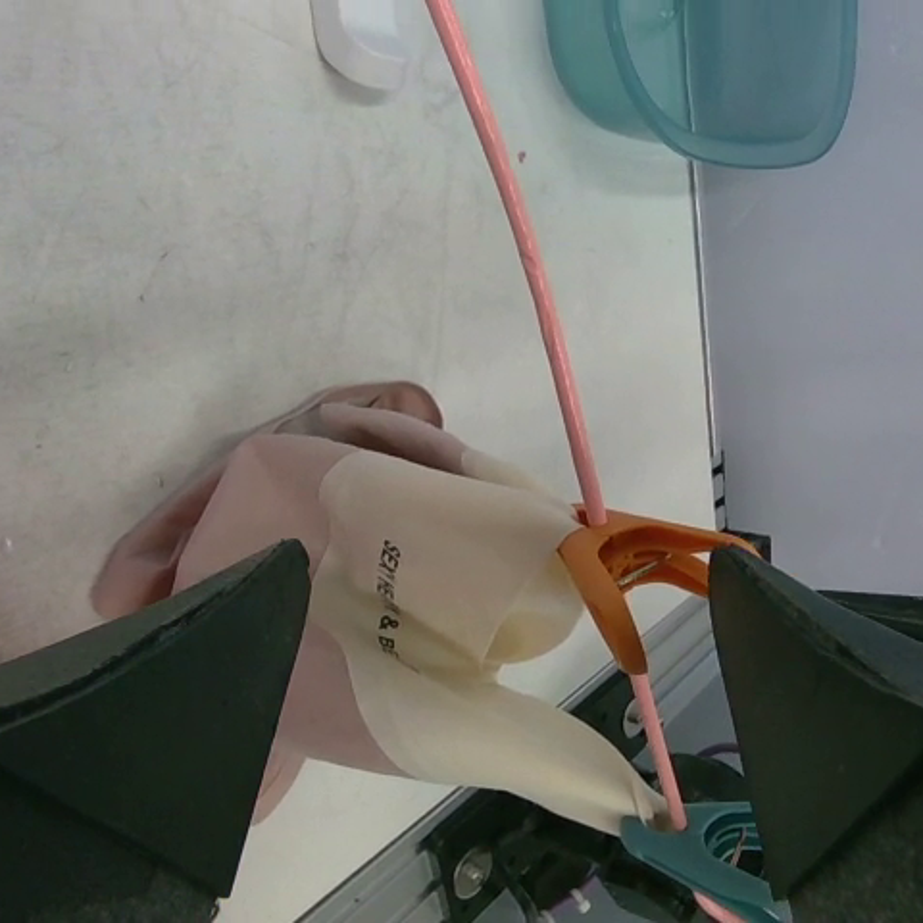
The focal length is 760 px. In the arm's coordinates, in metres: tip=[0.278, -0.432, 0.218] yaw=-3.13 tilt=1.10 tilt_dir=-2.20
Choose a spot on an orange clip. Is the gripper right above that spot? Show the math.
Orange clip: at (627, 552)
Where the gripper would land: (120, 483)
Offset right in the image ≈ 0.032 m
Offset up in the image ≈ -0.002 m
Image right, in the arm's axes = (cos(yaw), sin(yaw)) = (cos(-3.13), sin(-3.13)) = (-1.000, -0.012)
Image up, in the arm's axes = (-sin(yaw), cos(yaw)) = (0.012, -1.000)
Move = offset right × image right + offset up × image up = 0.032 × (-1.000, -0.012) + (-0.002) × (0.012, -1.000) = (-0.032, 0.002) m
Goal = tip + move = (0.278, -0.432) + (-0.032, 0.002) = (0.246, -0.430) m
Length of the move = √((-0.032)² + 0.002²) = 0.032 m
Lined up (within 0.02 m)? 0.032 ≥ 0.02, so no
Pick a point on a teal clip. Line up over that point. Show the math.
Teal clip: at (697, 856)
Where the gripper would land: (120, 483)
Offset right in the image ≈ 0.070 m
Offset up in the image ≈ -0.094 m
Image right, in the arm's axes = (cos(yaw), sin(yaw)) = (cos(-3.13), sin(-3.13)) = (-1.000, -0.012)
Image up, in the arm's axes = (-sin(yaw), cos(yaw)) = (0.012, -1.000)
Move = offset right × image right + offset up × image up = 0.070 × (-1.000, -0.012) + (-0.094) × (0.012, -1.000) = (-0.071, 0.093) m
Goal = tip + move = (0.278, -0.432) + (-0.071, 0.093) = (0.207, -0.339) m
Length of the move = √((-0.071)² + 0.093²) = 0.117 m
Lined up before moving (within 0.02 m)? 0.117 ≥ 0.02, so no
